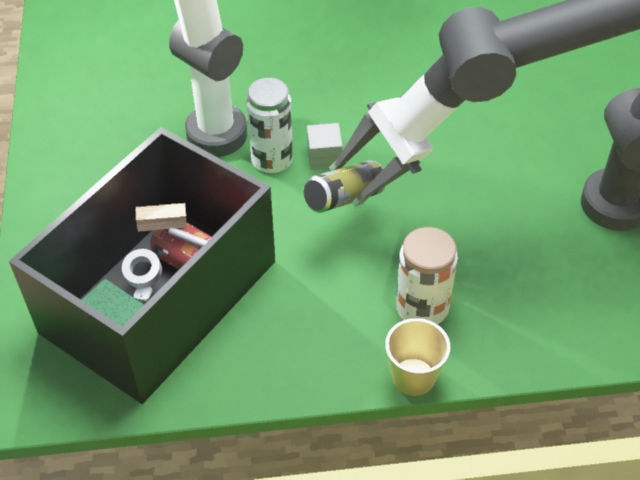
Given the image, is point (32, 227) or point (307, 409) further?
point (32, 227)

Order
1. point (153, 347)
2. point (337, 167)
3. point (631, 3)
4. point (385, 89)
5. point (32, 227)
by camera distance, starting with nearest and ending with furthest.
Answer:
1. point (631, 3)
2. point (153, 347)
3. point (337, 167)
4. point (32, 227)
5. point (385, 89)

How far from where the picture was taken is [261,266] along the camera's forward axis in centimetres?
149.1

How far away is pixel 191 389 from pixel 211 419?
0.182 ft

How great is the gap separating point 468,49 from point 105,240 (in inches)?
23.28

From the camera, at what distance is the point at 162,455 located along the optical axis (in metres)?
2.134

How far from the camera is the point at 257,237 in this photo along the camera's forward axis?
1434 millimetres

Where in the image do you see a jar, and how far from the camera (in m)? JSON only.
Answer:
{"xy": [270, 125], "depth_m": 1.549}

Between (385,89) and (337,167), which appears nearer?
(337,167)

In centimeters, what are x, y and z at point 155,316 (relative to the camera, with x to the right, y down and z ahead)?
(-20.9, 9.7, 129.0)

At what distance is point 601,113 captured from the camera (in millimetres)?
1721

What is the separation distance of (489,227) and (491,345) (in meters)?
0.217

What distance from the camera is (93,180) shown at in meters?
1.632

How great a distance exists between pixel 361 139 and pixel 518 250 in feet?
1.023

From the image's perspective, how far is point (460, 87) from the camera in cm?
126.0

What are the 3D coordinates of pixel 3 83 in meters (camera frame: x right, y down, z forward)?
(-0.892, -0.441, 2.856)

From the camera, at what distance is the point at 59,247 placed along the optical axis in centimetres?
138.0

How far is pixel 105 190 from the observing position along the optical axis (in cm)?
140.8

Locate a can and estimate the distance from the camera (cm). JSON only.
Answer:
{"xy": [340, 186], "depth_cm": 143.4}
